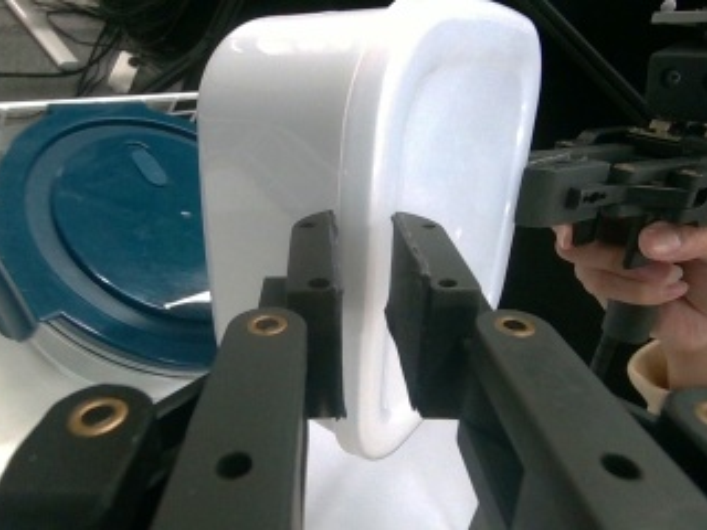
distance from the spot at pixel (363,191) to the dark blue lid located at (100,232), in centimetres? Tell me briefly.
Somewhere around 12.5 centimeters.
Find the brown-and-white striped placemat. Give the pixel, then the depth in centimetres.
I don't see any brown-and-white striped placemat in this image.
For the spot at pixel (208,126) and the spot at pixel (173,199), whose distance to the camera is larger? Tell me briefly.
The spot at pixel (173,199), by depth.
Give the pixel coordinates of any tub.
(361,144)
